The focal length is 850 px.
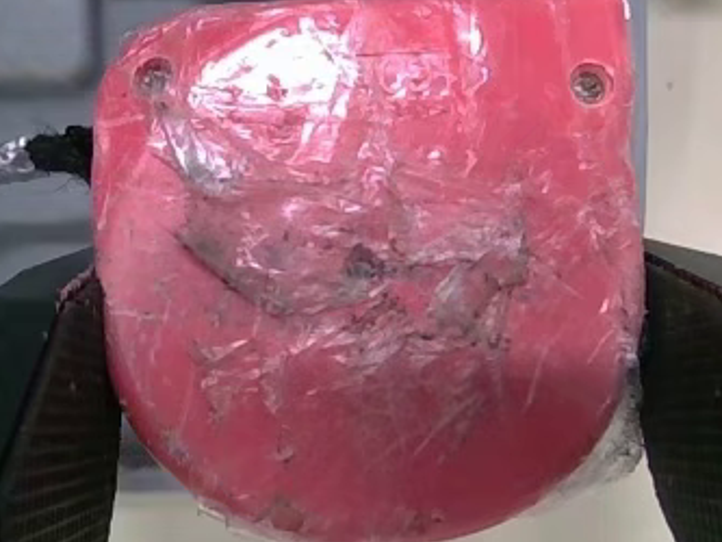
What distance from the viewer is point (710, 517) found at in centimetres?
8.4

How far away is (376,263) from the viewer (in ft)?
0.278

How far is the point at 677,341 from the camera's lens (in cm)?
9.0

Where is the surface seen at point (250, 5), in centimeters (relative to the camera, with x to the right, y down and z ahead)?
(-1.2, -2.8, 8.8)

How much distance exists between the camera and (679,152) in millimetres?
131

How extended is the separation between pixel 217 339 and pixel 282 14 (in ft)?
0.112

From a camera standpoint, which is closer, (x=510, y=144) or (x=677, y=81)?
(x=510, y=144)

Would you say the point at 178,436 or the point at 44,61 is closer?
the point at 178,436

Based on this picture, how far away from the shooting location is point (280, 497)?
0.277ft

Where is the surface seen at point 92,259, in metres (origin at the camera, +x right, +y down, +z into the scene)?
(-0.030, -0.001, 0.092)

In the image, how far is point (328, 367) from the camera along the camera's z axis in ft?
0.277

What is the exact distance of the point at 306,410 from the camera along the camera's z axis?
8.4 cm

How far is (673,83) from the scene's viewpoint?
0.425ft

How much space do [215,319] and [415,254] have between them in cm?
2.1

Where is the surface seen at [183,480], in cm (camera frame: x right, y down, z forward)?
(-1.8, 2.1, 8.5)

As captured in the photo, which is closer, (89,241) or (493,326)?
(493,326)

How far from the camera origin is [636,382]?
90 millimetres

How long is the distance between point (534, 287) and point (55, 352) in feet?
0.152

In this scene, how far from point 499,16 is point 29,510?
6.4cm
